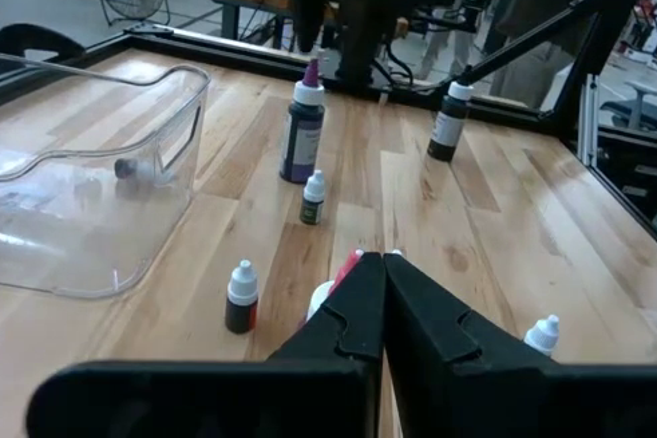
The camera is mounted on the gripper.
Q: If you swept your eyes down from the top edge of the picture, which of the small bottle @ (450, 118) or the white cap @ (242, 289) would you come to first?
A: the small bottle
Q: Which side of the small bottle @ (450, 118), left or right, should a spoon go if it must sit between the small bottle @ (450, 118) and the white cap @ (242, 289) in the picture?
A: left
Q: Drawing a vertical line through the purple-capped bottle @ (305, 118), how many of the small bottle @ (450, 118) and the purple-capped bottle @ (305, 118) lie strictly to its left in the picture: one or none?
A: none
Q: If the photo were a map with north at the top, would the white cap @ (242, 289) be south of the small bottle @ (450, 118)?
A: yes
